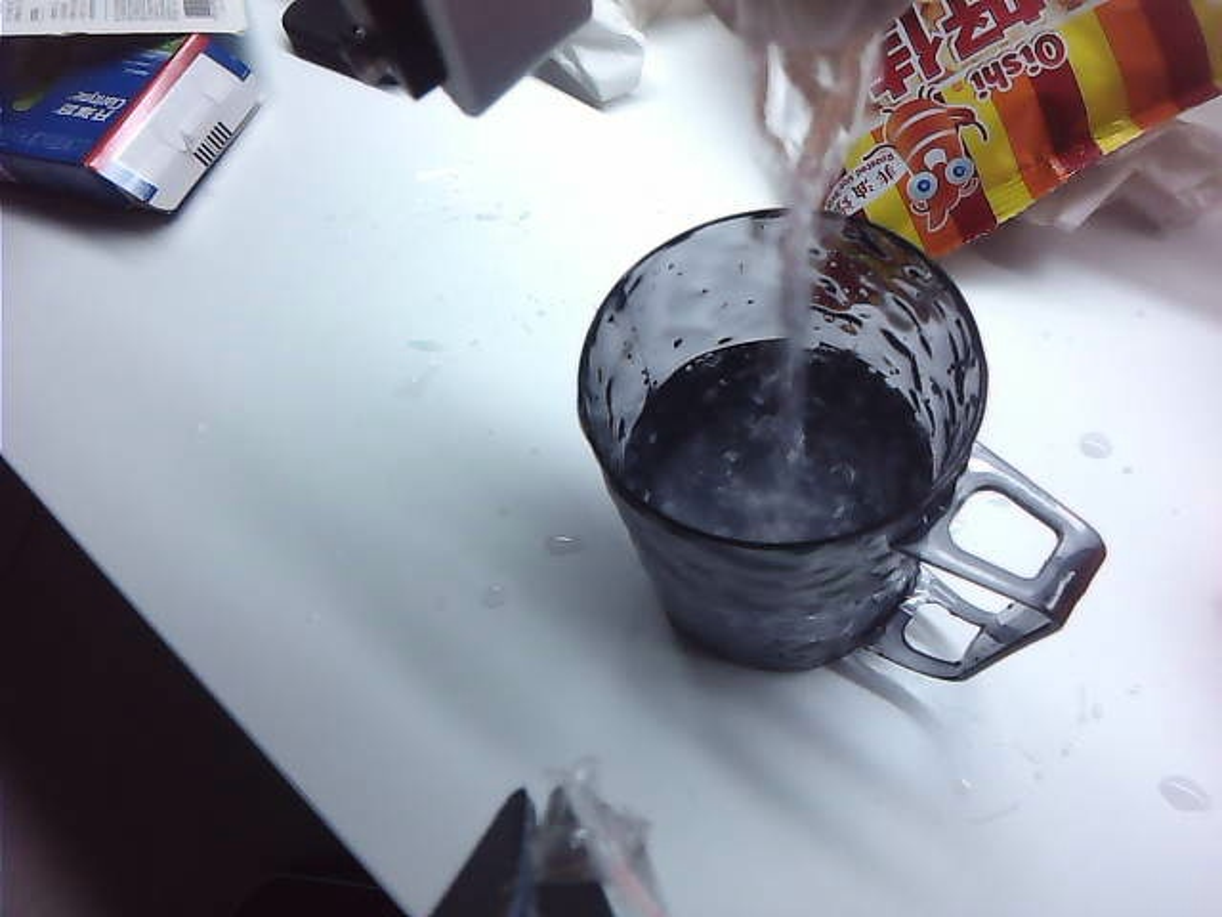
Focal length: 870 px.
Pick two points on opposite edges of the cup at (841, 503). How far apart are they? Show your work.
Actual span ≈ 12.4 cm
Edge pixels: (687, 233), (940, 676)
Apparent span = √((940 - 687)² + (676 - 233)²) = 510 px
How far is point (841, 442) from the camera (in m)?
0.215
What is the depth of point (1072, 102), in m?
0.252
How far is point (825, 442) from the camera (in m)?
0.217
